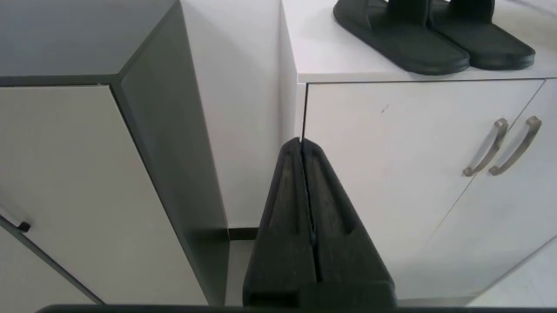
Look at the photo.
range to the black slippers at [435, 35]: 28.5 cm
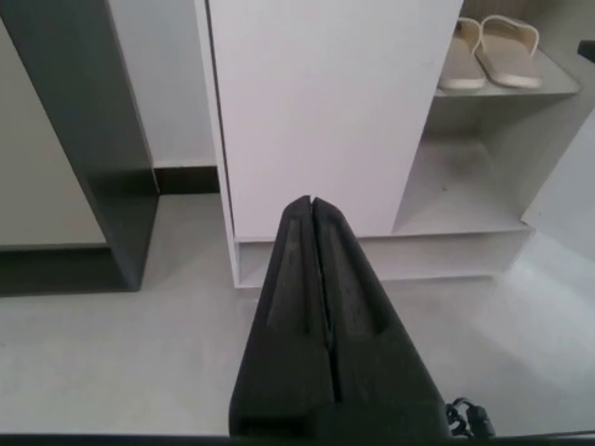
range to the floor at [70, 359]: 60.8 cm
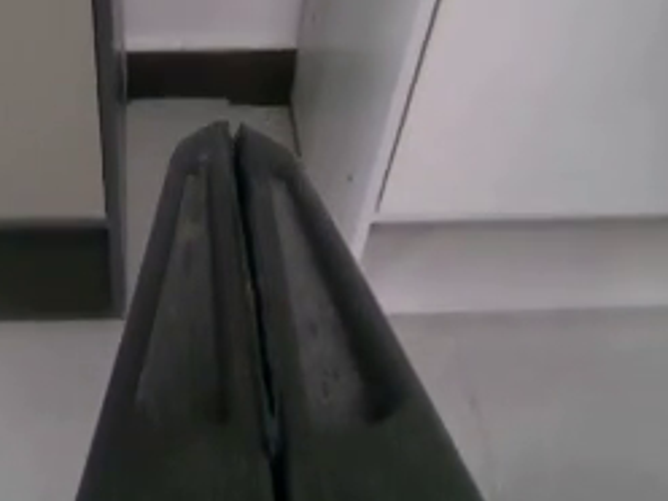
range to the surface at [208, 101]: 87.1 cm
